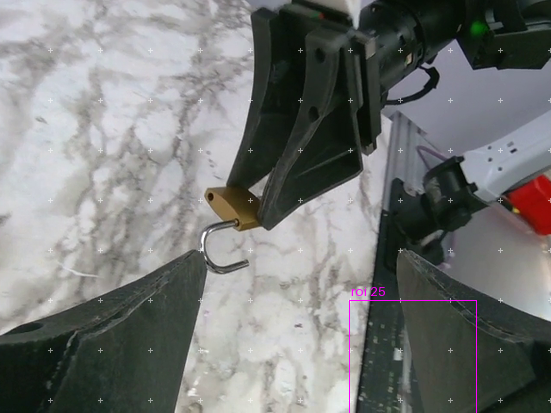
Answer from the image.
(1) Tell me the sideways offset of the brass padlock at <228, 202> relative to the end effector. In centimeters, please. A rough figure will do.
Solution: Left: 5 centimetres.
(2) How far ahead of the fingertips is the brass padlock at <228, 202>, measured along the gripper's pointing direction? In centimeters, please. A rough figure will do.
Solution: 8 centimetres.
